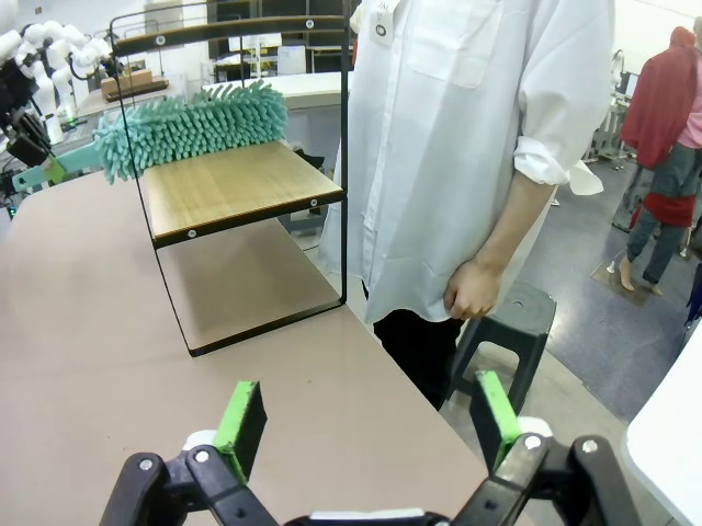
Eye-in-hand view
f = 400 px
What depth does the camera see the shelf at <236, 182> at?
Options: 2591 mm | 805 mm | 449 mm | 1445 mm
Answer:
449 mm
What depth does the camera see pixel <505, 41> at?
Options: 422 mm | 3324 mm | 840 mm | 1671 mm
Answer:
422 mm
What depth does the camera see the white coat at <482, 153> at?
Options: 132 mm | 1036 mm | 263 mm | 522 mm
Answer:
522 mm
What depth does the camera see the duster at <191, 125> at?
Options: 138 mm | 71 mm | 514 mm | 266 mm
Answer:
514 mm
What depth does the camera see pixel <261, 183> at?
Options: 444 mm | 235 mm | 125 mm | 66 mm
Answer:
444 mm
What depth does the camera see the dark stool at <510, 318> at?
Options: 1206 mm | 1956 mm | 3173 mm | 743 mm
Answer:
1206 mm
